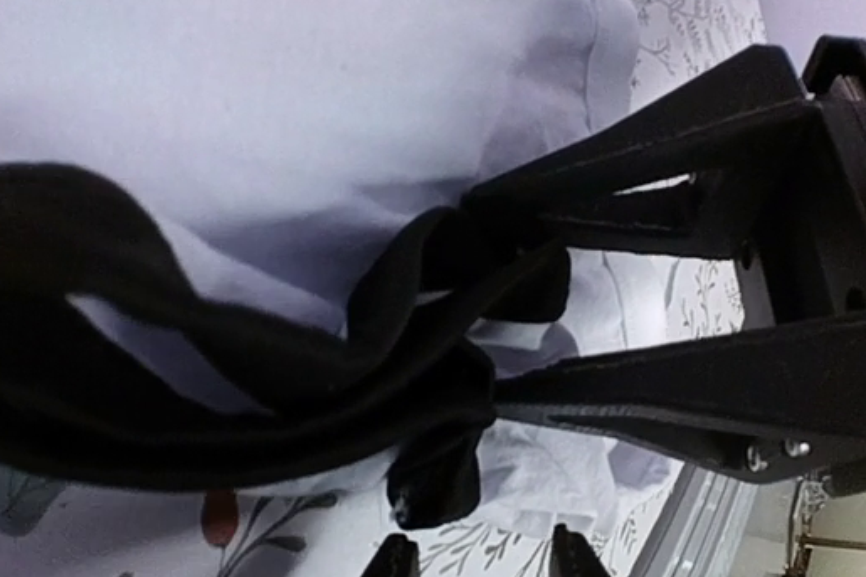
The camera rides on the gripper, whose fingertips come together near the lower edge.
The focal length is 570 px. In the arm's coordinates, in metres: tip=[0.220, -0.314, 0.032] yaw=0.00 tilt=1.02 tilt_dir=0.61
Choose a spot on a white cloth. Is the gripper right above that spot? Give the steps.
White cloth: pixel (281, 54)
Going straight down, the gripper lands at: (375, 517)
Offset right in the picture ≈ -0.029 m
Offset up in the picture ≈ 0.087 m
Picture right, in the arm's axes = (cos(yaw), sin(yaw)) = (cos(0.00), sin(0.00)) = (1.000, 0.000)
Picture up, in the arm's axes = (-sin(yaw), cos(yaw)) = (0.000, 1.000)
Move = offset right * picture right + offset up * picture up = -0.029 * (1.000, 0.000) + 0.087 * (0.000, 1.000) = (-0.029, 0.087) m
New position = tip + move = (0.220, -0.314) + (-0.029, 0.087) = (0.191, -0.227) m
Length of the move = sqrt((-0.029)^2 + 0.087^2) = 0.092 m
Lined up (within 0.02 m)? 0.092 >= 0.02, so no
